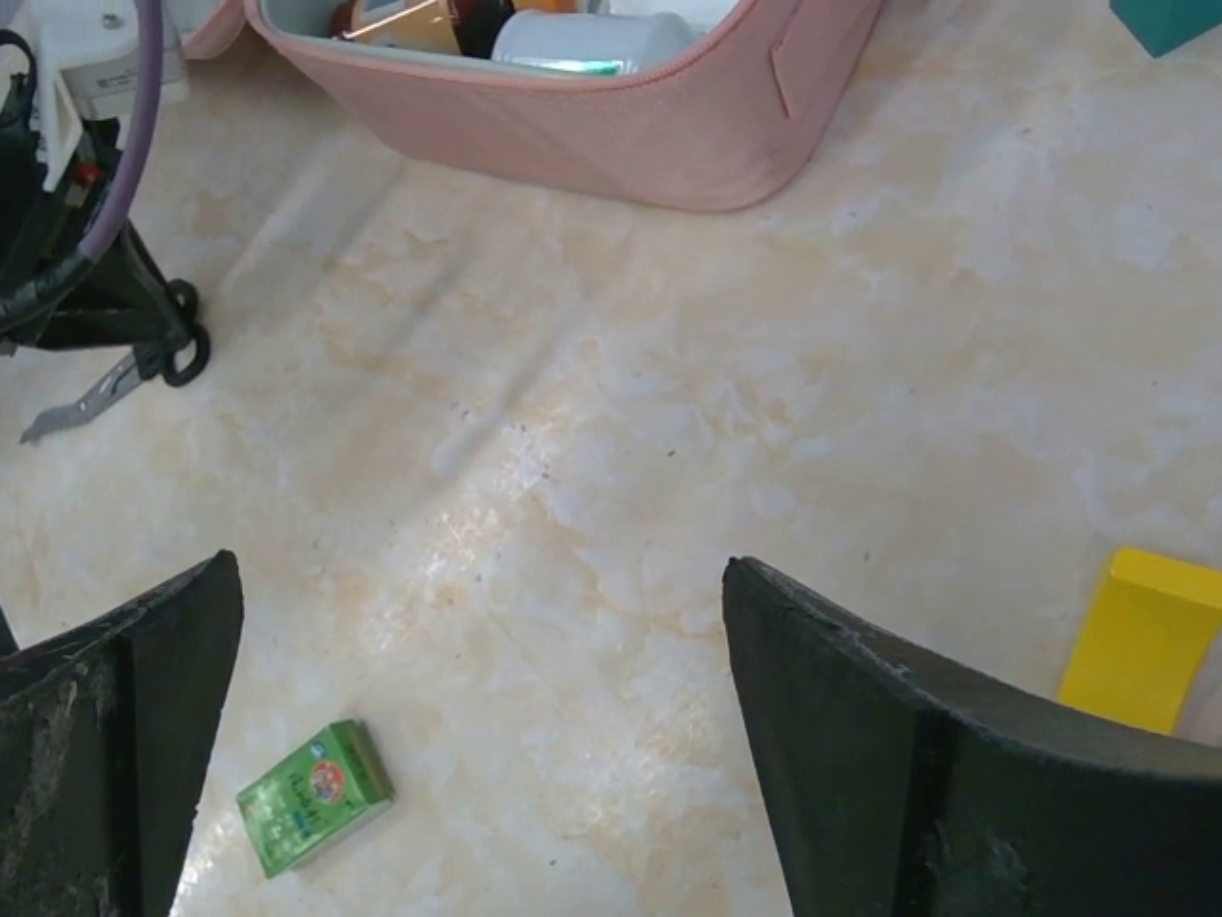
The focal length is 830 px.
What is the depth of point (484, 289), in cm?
34.9
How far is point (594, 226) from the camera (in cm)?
33.0
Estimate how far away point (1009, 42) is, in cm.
27.0
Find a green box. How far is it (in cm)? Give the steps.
Location: (325, 791)
Endpoints: (250, 838), (377, 753)
Size in pixels = sqrt((377 - 250)^2 + (838 - 753)^2) = 153 px
Real size ≈ 6.1 cm
Depth = focal length * real size / size in pixels = 830 * 6.1 / 153 = 33.1 cm
